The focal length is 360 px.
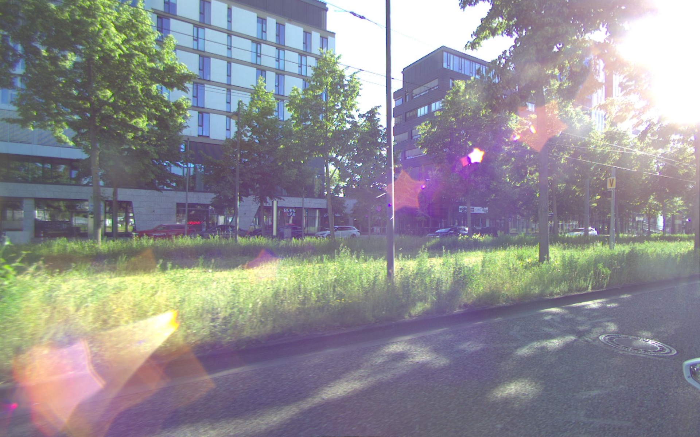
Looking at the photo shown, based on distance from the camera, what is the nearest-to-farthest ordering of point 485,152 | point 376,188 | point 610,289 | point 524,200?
point 610,289 < point 485,152 < point 376,188 < point 524,200

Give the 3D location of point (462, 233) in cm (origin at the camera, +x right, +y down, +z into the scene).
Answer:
(648, 72, 2111)

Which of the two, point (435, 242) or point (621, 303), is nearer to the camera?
point (621, 303)

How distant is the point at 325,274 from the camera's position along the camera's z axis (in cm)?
696

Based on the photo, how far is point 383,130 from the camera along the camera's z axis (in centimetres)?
628

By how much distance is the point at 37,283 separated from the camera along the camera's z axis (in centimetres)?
422

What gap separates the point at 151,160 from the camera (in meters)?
23.0

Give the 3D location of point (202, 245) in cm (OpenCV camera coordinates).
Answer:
(-557, 88, 1329)

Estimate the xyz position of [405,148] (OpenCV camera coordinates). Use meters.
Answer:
(9.40, -12.30, 63.31)

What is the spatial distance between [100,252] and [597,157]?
38.1 m

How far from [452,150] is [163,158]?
18860 mm

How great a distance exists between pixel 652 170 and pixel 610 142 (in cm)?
803

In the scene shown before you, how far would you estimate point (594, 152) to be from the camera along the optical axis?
1137 inches

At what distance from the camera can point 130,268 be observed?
29.0ft

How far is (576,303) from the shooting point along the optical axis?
6550mm

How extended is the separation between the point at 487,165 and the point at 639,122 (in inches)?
376

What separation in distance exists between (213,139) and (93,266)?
32.7 m

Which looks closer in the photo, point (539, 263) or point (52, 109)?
point (539, 263)

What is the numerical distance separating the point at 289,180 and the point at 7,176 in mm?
24998

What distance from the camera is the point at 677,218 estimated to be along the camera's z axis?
2539 inches

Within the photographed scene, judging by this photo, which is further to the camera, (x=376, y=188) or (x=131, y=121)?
(x=376, y=188)

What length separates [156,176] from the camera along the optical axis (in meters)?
24.6

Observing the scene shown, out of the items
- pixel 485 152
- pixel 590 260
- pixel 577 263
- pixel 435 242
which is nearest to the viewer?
pixel 590 260
